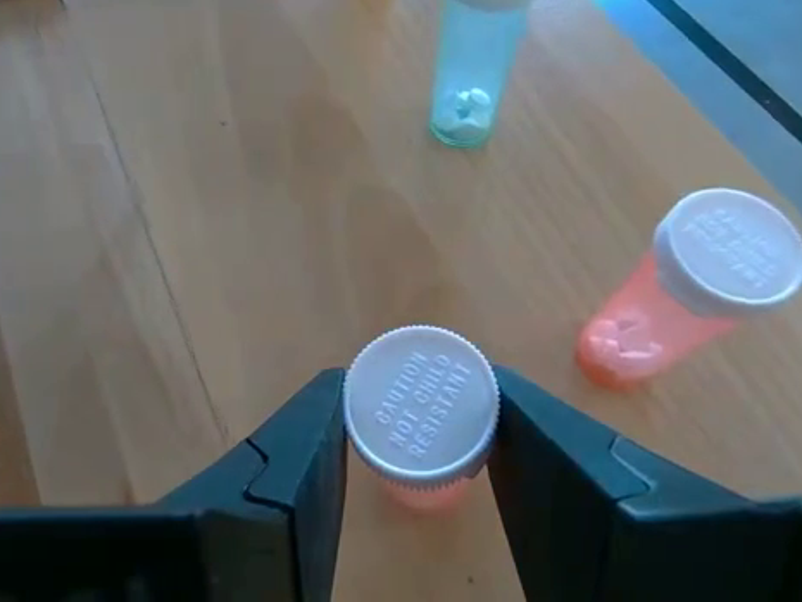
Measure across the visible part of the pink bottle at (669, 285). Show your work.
Physical span ≈ 5.9 cm
Edges: (579, 336), (787, 220)
Span in pixels = √((787 − 579)² + (336 − 220)²) = 238 px
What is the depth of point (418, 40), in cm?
21.7
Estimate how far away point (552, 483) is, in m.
0.075
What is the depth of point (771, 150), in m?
1.437
